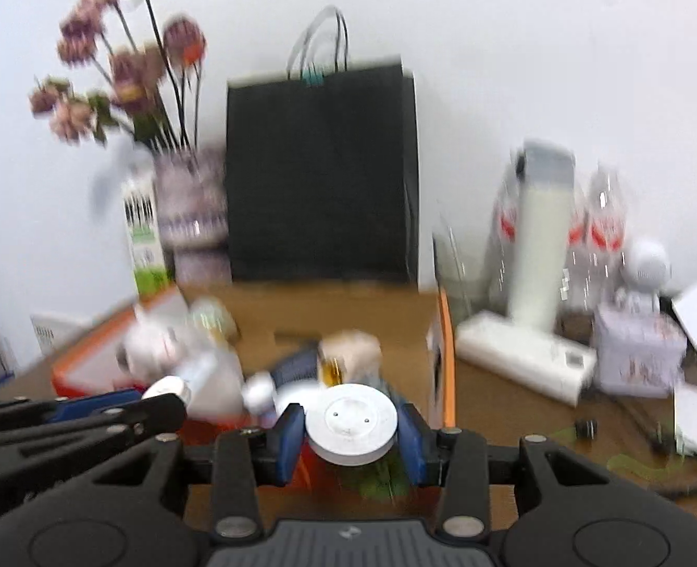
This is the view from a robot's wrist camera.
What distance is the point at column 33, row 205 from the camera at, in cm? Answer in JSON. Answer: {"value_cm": 82.4}
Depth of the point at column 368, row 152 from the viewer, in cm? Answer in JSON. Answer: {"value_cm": 44.3}
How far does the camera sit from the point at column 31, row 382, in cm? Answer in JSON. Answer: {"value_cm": 36.9}
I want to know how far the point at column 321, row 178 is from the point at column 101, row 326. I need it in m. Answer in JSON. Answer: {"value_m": 0.405}
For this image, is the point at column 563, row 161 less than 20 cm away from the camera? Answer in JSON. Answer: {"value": false}
